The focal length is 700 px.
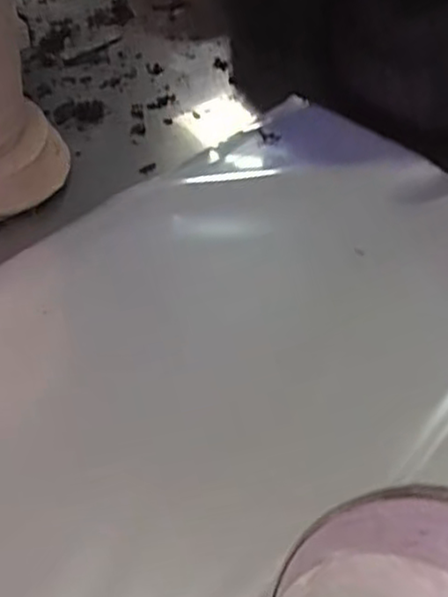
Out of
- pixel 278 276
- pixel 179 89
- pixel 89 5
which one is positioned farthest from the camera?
pixel 89 5

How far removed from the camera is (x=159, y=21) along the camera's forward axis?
93.0 cm

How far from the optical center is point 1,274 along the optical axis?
1.973 ft

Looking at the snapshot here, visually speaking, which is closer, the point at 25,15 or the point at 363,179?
the point at 363,179

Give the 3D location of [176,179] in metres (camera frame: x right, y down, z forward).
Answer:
(-0.049, -0.118, 0.715)

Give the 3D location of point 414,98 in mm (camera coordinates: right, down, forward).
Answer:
(189, -199, 758)

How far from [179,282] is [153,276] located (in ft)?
0.080

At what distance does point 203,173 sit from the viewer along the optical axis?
71.8 cm

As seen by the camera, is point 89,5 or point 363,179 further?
point 89,5

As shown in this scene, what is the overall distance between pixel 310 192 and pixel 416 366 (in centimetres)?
19.6

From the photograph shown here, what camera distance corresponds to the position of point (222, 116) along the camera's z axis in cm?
80.2

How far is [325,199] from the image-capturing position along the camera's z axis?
2.272 feet

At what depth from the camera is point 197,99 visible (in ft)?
2.695

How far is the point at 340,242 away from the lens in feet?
2.130

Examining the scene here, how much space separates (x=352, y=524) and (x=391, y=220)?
1.067ft

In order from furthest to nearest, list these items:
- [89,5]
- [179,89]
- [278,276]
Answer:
[89,5], [179,89], [278,276]

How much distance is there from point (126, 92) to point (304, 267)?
12.77 inches

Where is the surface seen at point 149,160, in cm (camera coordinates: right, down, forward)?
(-8.0, -14.3, 74.7)

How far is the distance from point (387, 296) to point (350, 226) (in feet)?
0.237

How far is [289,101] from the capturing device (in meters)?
0.800

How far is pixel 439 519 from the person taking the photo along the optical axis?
1.388 ft

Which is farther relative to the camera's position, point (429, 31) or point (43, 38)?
point (43, 38)

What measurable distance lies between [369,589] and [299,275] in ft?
0.918
